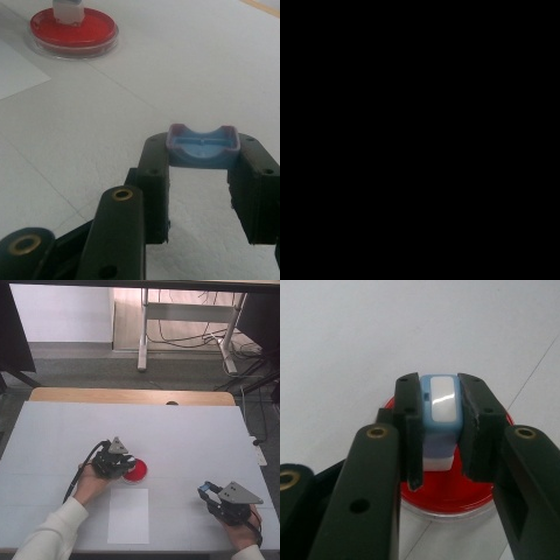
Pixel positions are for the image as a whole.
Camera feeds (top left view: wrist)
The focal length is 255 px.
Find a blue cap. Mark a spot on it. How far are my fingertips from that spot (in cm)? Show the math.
Where the fingertips would meet: pixel (197, 154), depth ≈ 11.2 cm
Blue cap: pixel (201, 145), depth ≈ 8.3 cm
Ahead = object depth − fingertip depth = 8.3 − 11.2 = -2.9 cm
Right of the fingertips ≈ -0.1 cm
Down from the fingertips ≈ -0.5 cm
Distance = √(ahead² + right² + down²) = √((-2.9)² + (-0.1)² + (-0.5)²) = 2.9 cm
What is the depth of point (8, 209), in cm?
12.8
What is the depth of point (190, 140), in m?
0.08
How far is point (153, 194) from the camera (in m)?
0.07
